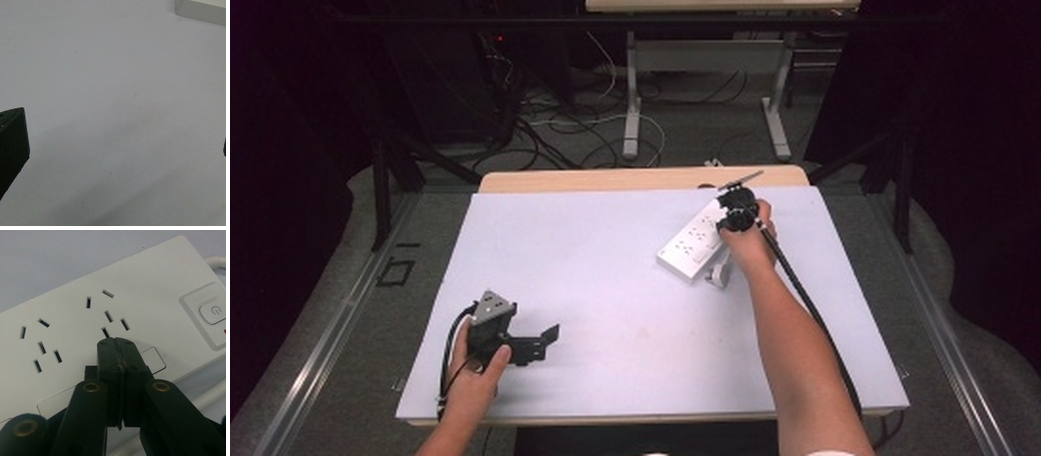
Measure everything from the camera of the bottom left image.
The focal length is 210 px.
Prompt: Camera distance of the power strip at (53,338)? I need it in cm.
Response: Somewhere near 11.9 centimeters.

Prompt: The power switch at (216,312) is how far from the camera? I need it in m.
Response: It's about 0.125 meters away.

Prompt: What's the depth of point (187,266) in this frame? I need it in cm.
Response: Roughly 13.7 centimeters.

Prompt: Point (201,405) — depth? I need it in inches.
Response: Close to 4.8 inches.

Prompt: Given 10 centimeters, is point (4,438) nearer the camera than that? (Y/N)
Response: Y

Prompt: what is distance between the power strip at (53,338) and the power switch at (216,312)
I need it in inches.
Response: About 3.9 inches, straight-line.

